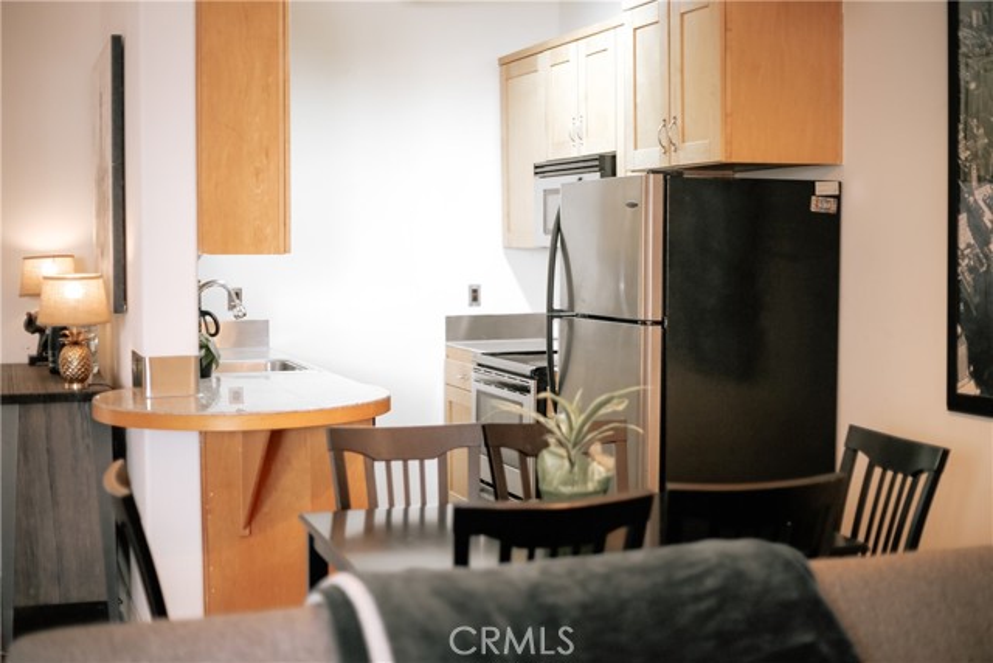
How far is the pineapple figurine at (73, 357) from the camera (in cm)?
446.9
